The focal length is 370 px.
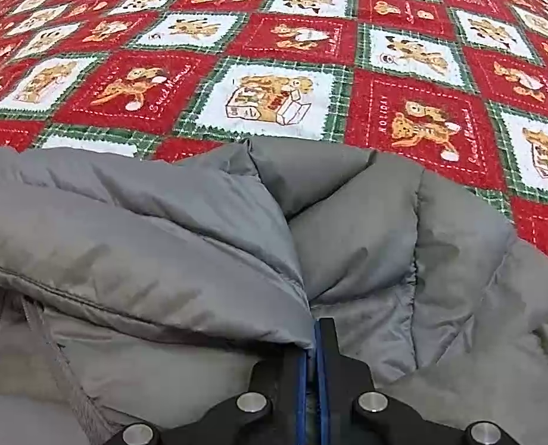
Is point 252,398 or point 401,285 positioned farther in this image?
point 401,285

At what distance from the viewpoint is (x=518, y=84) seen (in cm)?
23.9

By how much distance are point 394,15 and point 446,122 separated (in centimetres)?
17.7

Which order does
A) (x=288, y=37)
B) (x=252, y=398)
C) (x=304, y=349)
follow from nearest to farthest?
(x=252, y=398) < (x=304, y=349) < (x=288, y=37)

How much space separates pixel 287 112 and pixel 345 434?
0.178 m

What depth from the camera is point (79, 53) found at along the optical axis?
0.895ft

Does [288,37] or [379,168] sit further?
[288,37]

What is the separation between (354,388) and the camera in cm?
8.1

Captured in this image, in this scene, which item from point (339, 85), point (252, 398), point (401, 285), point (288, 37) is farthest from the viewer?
point (288, 37)

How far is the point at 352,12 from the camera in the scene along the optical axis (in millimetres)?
307

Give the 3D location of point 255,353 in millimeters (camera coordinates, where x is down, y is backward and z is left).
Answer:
(38, -102, 6)

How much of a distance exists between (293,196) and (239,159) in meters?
0.028

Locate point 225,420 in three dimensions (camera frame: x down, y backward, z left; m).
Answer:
(0.042, -0.070, 0.011)

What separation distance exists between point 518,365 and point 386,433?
67mm

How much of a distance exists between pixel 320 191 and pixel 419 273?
50 mm

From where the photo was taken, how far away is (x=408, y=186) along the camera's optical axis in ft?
0.452

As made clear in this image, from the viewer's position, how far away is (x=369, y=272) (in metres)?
0.123

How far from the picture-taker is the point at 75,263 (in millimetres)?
100

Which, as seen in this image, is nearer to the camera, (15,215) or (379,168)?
(15,215)

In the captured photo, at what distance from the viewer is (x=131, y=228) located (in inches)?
4.34

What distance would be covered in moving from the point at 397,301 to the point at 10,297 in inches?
5.83

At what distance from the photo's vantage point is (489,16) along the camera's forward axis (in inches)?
12.76

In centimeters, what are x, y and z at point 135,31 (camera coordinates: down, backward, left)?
(-17.7, -29.1, 13.1)
